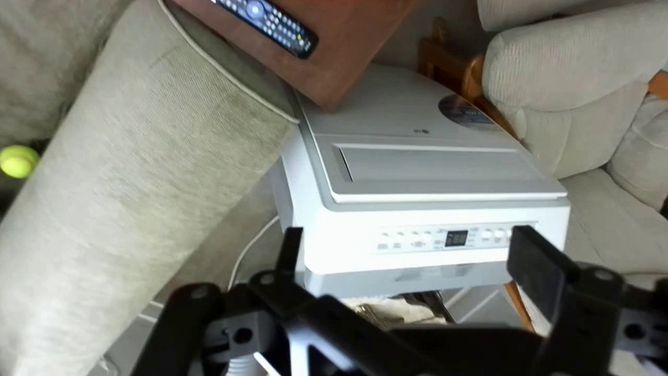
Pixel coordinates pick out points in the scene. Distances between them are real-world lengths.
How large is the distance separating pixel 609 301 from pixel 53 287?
0.81 meters

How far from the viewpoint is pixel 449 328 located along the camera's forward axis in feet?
0.32

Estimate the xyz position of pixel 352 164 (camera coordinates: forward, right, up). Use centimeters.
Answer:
(63.6, 2.8, 4.3)

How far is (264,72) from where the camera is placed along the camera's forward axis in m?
0.65

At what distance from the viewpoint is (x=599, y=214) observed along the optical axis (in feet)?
3.64

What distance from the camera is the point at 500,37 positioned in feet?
3.17

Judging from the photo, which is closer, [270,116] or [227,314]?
[227,314]

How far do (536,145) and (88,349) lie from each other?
4.033 ft

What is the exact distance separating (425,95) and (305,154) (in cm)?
49.2

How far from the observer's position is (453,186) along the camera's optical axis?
0.63 m

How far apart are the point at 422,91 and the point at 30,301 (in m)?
0.98

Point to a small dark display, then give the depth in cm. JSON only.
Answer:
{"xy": [456, 239], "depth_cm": 61.3}

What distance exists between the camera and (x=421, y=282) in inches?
26.88

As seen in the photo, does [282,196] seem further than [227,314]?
Yes

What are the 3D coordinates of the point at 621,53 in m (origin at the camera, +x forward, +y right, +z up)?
(1.014, 0.757, 0.362)

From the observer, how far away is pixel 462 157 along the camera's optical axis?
0.74 metres

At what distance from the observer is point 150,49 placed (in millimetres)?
562

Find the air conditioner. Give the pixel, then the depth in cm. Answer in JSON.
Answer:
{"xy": [417, 125], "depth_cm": 82.7}

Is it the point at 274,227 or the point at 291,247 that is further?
the point at 274,227
